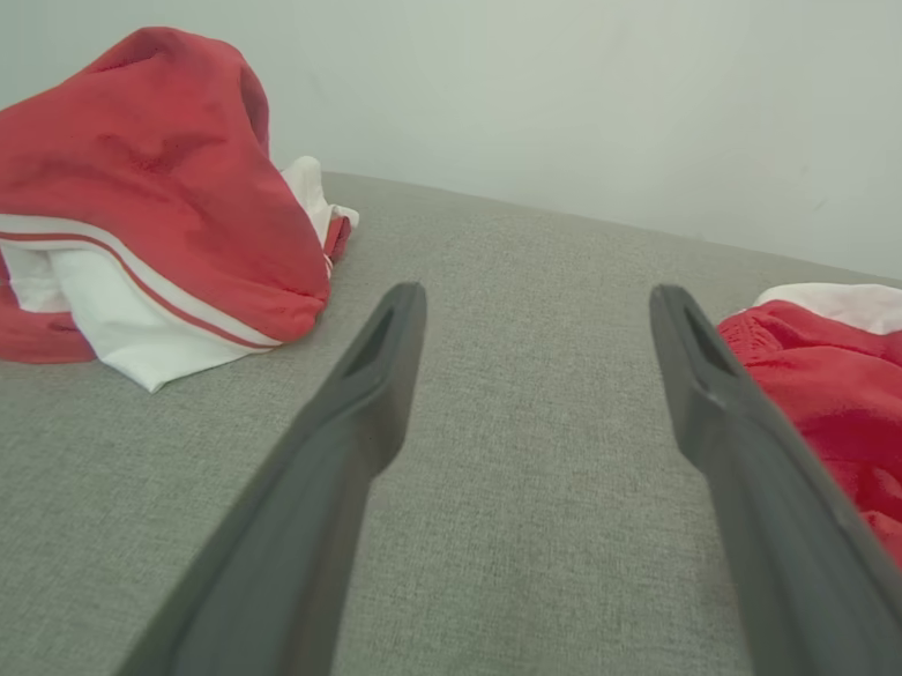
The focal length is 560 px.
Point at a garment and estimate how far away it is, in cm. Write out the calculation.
Pixel: (164, 246)
Edges: (54, 88), (213, 365)
Size in pixels = sqrt((213 - 54)**2 + (365 - 88)**2) = 319 px
Physical size ~ 13.9 cm
Depth = focal length * physical size / size in pixels = 560 * 13.9 / 319 = 24.4 cm
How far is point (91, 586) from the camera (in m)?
0.18
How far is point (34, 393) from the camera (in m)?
0.24
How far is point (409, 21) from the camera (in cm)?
59.5
